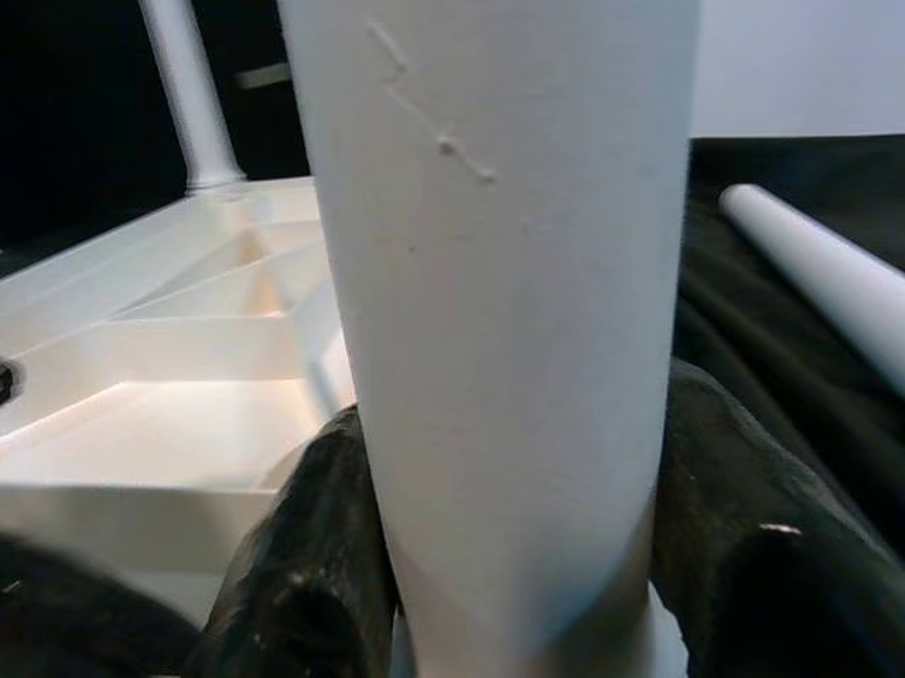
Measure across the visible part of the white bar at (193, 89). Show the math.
Physical size: about 4.2 cm
Endpoints: (167, 96), (213, 84)
Size in pixels = sqrt((213 - 167)^2 + (96 - 84)^2) = 48 px
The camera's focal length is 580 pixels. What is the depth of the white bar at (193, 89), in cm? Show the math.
Distance from the camera = focal length * physical size / size in pixels = 580 * 4.2 / 48 = 50.8 cm
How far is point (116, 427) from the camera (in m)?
0.246
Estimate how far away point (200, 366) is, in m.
0.282
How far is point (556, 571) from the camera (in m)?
0.062
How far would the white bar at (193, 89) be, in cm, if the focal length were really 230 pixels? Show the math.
Distance from the camera = focal length * physical size / size in pixels = 230 * 4.2 / 48 = 20.1 cm
